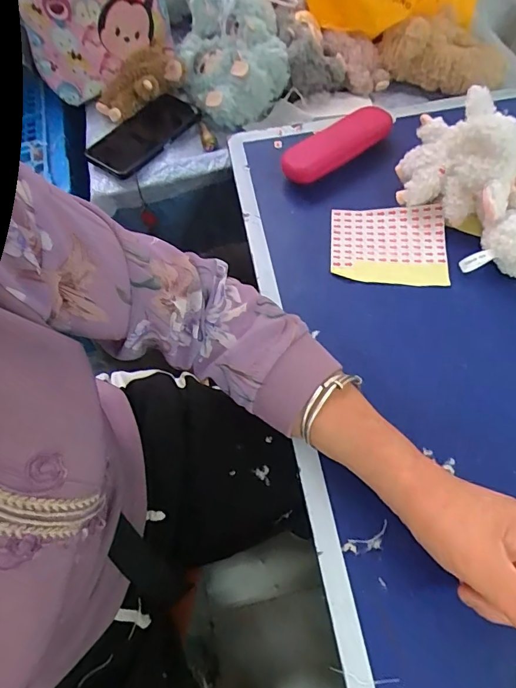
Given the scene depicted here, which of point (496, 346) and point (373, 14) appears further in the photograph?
point (373, 14)

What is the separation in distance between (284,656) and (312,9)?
102.3 centimetres

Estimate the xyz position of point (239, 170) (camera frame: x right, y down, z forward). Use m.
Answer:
(-0.023, -0.212, 0.546)

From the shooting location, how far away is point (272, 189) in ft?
1.743

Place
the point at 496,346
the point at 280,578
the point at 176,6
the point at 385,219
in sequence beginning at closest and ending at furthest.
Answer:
the point at 496,346
the point at 385,219
the point at 176,6
the point at 280,578

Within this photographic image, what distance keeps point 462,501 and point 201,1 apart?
0.710m

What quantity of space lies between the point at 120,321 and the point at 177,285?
5.4 centimetres

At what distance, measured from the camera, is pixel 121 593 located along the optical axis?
407 mm

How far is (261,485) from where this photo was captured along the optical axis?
1.470 ft

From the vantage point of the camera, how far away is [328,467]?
365mm

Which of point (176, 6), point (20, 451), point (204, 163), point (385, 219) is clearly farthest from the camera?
point (176, 6)

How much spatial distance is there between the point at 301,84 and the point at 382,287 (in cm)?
33.4

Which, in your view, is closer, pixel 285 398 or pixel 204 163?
pixel 285 398

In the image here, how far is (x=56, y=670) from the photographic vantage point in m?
0.372

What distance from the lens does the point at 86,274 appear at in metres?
0.287

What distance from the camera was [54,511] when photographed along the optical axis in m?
0.287

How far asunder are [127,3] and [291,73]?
0.225m

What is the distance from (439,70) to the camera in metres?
0.574

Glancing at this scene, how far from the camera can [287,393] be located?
350 mm

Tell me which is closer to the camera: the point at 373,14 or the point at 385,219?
the point at 385,219

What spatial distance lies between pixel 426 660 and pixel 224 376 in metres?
0.249

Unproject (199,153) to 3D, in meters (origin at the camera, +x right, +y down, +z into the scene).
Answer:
(-0.077, -0.251, 0.589)

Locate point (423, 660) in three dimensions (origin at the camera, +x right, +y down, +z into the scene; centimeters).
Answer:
(11.5, 22.0, 31.0)
